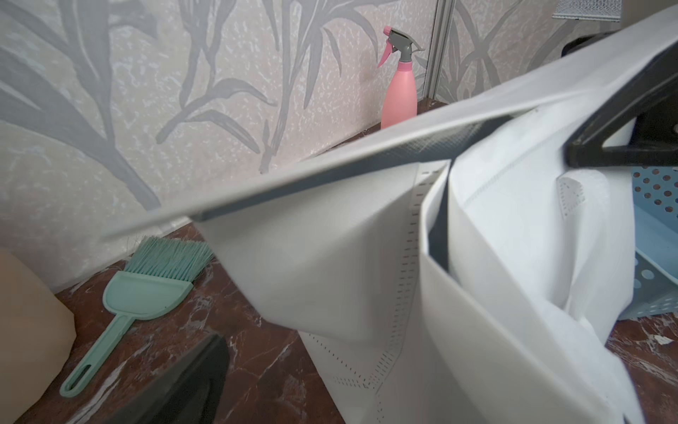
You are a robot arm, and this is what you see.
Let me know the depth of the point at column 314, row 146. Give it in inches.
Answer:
23.1 in
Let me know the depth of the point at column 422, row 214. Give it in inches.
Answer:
3.1 in
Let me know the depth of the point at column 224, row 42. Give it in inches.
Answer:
14.8 in
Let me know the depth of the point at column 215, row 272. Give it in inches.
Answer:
13.7 in
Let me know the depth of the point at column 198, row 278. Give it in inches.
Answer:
13.4 in
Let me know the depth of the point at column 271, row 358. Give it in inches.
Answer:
10.4 in
